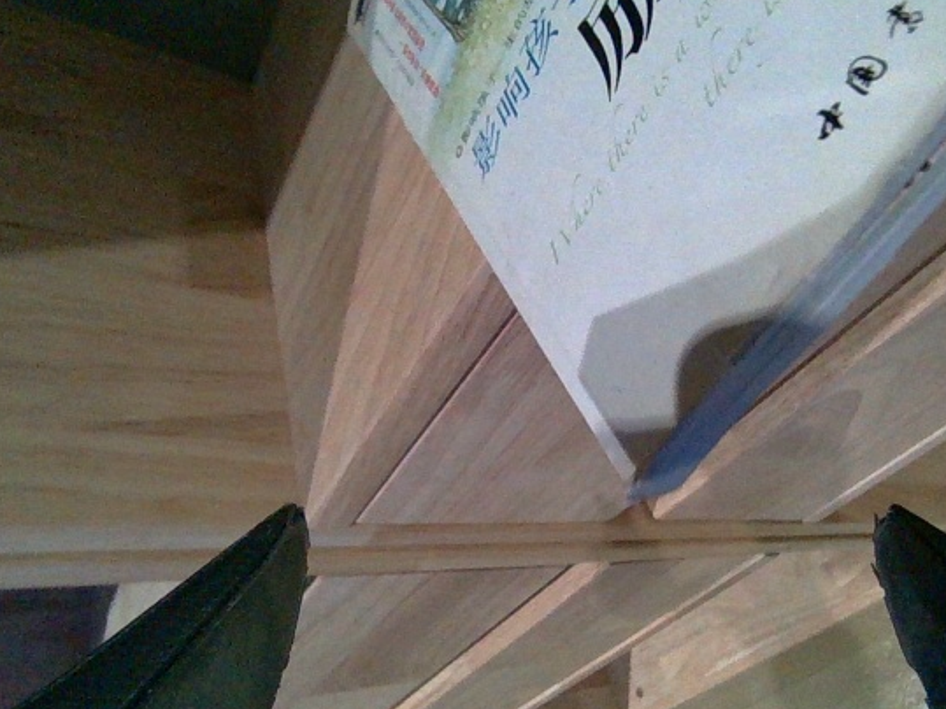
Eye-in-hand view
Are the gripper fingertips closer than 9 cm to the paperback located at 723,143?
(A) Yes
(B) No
(A) Yes
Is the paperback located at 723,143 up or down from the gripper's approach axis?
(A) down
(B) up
(B) up
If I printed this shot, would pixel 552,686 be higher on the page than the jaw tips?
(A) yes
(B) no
(B) no
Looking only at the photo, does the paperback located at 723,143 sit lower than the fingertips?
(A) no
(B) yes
(A) no
